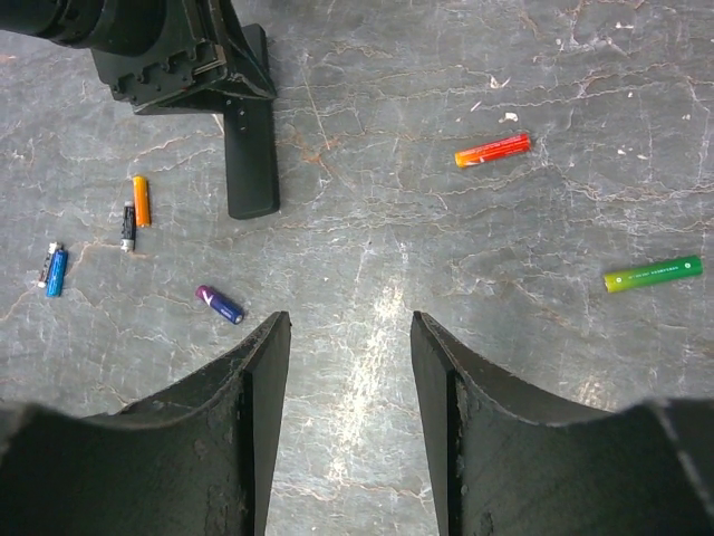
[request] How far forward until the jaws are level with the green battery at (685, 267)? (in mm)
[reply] 54mm
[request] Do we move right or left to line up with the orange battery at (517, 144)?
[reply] Right
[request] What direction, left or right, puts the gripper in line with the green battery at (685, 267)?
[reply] Right
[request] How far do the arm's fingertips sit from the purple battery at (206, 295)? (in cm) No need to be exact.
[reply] 21cm
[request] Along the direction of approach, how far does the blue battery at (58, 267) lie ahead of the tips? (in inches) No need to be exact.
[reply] 7in
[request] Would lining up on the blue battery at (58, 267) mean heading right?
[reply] Nope
